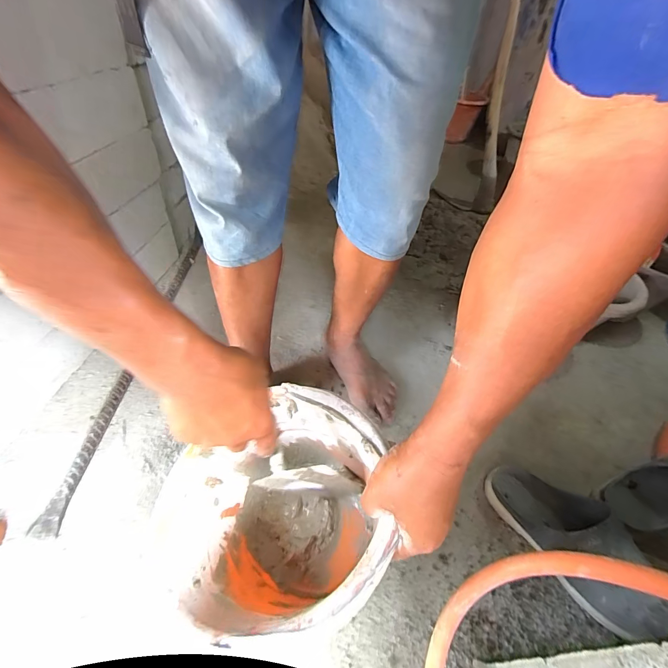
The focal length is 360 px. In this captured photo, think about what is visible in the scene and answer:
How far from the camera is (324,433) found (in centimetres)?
44.9

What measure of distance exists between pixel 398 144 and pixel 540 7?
63.06 inches

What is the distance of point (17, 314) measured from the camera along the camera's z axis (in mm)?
506

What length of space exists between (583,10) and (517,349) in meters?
0.162

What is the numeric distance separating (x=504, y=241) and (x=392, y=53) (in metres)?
0.238

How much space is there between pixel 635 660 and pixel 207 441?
12.91 inches

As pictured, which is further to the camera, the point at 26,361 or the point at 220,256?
the point at 26,361

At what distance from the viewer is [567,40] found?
0.525 ft

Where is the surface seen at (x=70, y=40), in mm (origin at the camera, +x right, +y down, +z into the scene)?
(-402, -449, 547)

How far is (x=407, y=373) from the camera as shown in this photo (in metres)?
0.719

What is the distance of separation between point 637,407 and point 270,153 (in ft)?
2.744

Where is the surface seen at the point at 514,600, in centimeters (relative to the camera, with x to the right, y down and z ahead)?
(23.6, 34.8, 46.8)

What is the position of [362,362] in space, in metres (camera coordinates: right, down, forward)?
(0.052, 0.052, 0.659)

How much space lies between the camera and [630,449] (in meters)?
0.615

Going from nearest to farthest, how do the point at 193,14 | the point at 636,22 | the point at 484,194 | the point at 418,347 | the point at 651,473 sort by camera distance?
the point at 636,22 < the point at 193,14 < the point at 651,473 < the point at 418,347 < the point at 484,194

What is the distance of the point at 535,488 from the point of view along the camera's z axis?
1.821ft

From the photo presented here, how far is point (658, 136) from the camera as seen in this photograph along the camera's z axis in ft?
0.525

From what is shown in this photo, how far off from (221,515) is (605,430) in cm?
67.4

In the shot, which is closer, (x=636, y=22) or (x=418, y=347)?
(x=636, y=22)

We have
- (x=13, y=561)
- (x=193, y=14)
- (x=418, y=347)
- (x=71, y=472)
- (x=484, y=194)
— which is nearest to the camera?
(x=193, y=14)

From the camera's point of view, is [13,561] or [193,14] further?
[13,561]

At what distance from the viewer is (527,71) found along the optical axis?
1.452 m

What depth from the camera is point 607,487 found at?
0.559m
